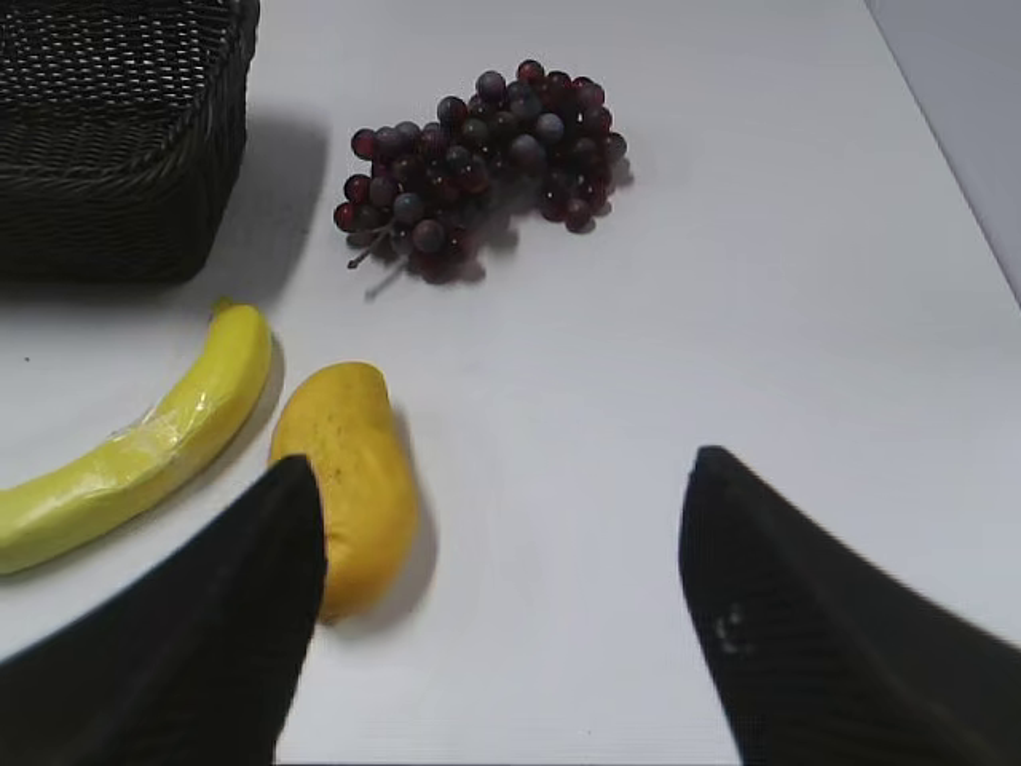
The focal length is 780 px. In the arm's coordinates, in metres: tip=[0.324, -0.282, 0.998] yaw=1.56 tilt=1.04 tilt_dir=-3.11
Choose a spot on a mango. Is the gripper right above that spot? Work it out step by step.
Mango: pixel (353, 469)
Spot straight below the gripper: (544, 745)
Gap right in the image ≈ -0.068 m
Gap up in the image ≈ 0.091 m
Image right, in the arm's axes = (cos(yaw), sin(yaw)) = (cos(1.56), sin(1.56)) = (0.011, 1.000)
Image up, in the arm's axes = (-sin(yaw), cos(yaw)) = (-1.000, 0.011)
Move = gap right × image right + gap up × image up = -0.068 × (0.011, 1.000) + 0.091 × (-1.000, 0.011) = (-0.092, -0.067) m
Goal = tip + move = (0.324, -0.282) + (-0.092, -0.067) = (0.232, -0.349) m
Length of the move = √((-0.092)² + (-0.067)²) = 0.114 m
Lined up (within 0.02 m)? 0.114 ≥ 0.02, so no
